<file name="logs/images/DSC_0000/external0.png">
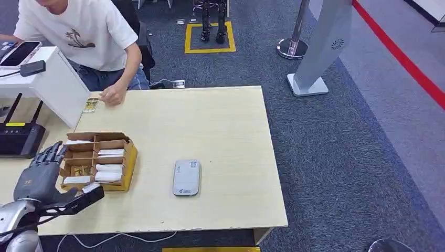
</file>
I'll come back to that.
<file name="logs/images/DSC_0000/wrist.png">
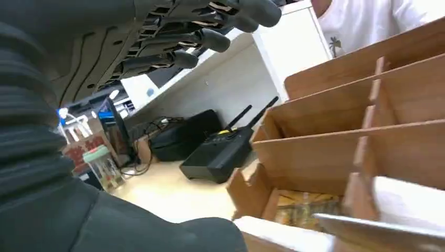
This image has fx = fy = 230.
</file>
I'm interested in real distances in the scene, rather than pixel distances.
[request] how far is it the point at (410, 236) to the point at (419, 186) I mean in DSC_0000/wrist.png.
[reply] Roughly 8.4 cm.
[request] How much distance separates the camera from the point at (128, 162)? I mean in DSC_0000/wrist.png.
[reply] Roughly 113.1 cm.
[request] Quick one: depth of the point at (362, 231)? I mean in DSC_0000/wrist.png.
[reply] Roughly 5.9 cm.
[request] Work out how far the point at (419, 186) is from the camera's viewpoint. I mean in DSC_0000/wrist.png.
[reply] Roughly 11.1 cm.
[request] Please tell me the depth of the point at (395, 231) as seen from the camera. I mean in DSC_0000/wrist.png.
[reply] Roughly 5.1 cm.
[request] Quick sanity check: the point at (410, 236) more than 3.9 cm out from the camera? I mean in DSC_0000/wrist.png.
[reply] Yep.
